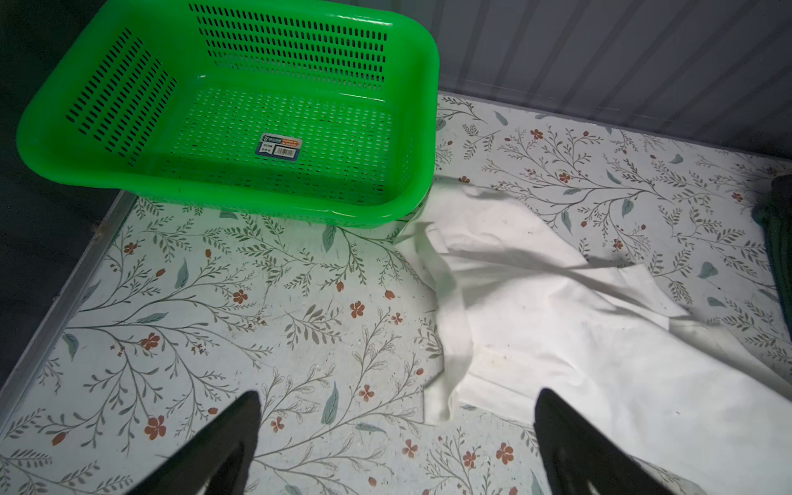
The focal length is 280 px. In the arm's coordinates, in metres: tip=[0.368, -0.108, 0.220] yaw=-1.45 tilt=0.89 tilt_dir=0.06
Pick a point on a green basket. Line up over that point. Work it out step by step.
Green basket: pixel (265, 107)
Where the gripper would land: (378, 390)
Error right in the image ≈ -0.165 m
Error up in the image ≈ 0.339 m
Image right, in the arm's axes = (cos(yaw), sin(yaw)) = (cos(-1.45), sin(-1.45)) = (0.121, -0.993)
Image up, in the arm's axes = (-sin(yaw), cos(yaw)) = (0.993, 0.121)
Move = error right * image right + error up * image up = -0.165 * (0.121, -0.993) + 0.339 * (0.993, 0.121) = (0.317, 0.205) m
New position = tip + move = (0.368, -0.108) + (0.317, 0.205) = (0.685, 0.097) m
Distance to move = sqrt(0.317^2 + 0.205^2) = 0.378 m
Already lined up (within 0.02 m)? 0.378 >= 0.02, so no
